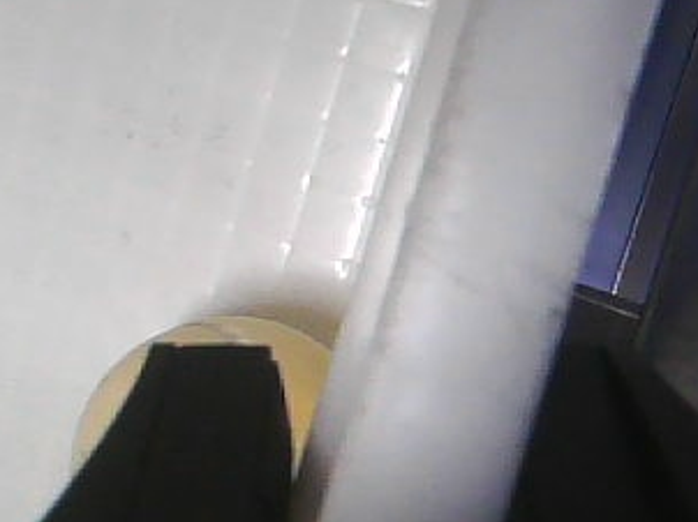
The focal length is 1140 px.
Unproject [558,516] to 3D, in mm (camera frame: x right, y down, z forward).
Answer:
(16, 19, 88)

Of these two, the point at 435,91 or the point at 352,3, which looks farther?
the point at 352,3

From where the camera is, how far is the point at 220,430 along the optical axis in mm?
98

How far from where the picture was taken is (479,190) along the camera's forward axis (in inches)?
3.29

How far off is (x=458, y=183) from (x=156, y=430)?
0.110 ft

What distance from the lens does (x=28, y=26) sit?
1.109 ft

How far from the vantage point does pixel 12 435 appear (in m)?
0.35

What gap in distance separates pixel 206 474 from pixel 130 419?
0.01 m

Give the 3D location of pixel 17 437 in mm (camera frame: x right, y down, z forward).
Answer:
(-98, 51, 352)

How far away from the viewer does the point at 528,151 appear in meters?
0.08

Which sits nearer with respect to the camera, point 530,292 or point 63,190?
point 530,292

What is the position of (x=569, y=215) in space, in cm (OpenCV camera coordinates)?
(1.6, -0.3, 8.4)

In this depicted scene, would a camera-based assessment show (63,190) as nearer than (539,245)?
No

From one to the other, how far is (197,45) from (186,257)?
6.2 centimetres

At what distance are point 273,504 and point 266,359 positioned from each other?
19mm

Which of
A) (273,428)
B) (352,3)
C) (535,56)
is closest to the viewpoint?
(535,56)

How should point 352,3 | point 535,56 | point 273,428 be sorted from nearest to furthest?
point 535,56 → point 273,428 → point 352,3

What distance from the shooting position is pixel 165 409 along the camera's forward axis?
100 millimetres

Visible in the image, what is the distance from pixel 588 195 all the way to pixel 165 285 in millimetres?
263

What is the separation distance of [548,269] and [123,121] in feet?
0.88

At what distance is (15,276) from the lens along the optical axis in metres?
0.35

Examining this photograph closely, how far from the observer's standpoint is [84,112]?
0.34 metres

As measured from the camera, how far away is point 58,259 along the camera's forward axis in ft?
1.13
